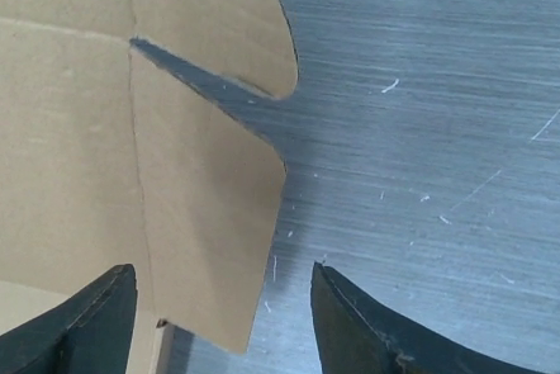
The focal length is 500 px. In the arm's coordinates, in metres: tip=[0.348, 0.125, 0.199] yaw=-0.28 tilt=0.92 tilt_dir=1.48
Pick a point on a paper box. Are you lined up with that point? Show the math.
Paper box: at (14, 155)
Going straight down, the gripper lands at: (244, 262)
Gap right in the image ≈ -0.082 m
Gap up in the image ≈ 0.039 m
Image right, in the arm's axes = (cos(yaw), sin(yaw)) = (cos(-0.28), sin(-0.28)) = (0.961, -0.276)
Image up, in the arm's axes = (-sin(yaw), cos(yaw)) = (0.276, 0.961)
Move = gap right · image right + gap up · image up = -0.082 · (0.961, -0.276) + 0.039 · (0.276, 0.961) = (-0.068, 0.060) m
Goal = tip + move = (0.348, 0.125) + (-0.068, 0.060) = (0.280, 0.185) m
Distance to move = √((-0.068)² + 0.060²) = 0.091 m
Lined up (within 0.02 m)? 0.091 ≥ 0.02, so no
